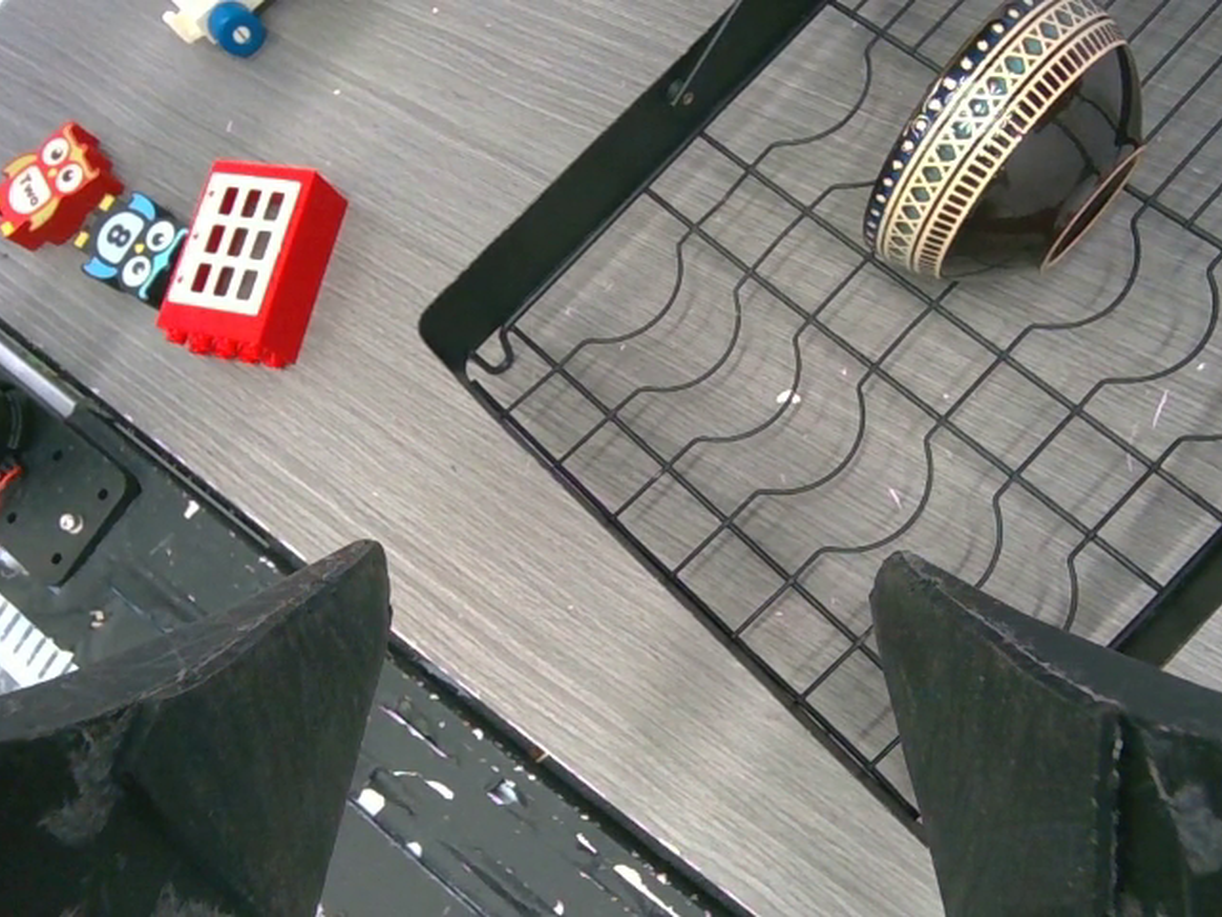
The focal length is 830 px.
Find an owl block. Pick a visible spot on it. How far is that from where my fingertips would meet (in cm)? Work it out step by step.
Where the fingertips would meet: pixel (628, 569), depth: about 14.9 cm
Owl block: pixel (56, 182), depth: about 47.2 cm
Forward = object depth - fingertip depth = 47.2 - 14.9 = 32.3 cm
Right of the fingertips: about -33.8 cm
Down from the fingertips: about -18.4 cm
Total distance = sqrt(forward^2 + right^2 + down^2) = sqrt(32.3^2 + (-33.8)^2 + (-18.4)^2) = 50.2 cm
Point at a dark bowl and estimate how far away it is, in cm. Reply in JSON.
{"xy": [1011, 161], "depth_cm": 27.1}
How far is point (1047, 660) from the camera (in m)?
0.092
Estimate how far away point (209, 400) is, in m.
0.439
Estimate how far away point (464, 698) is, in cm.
38.4
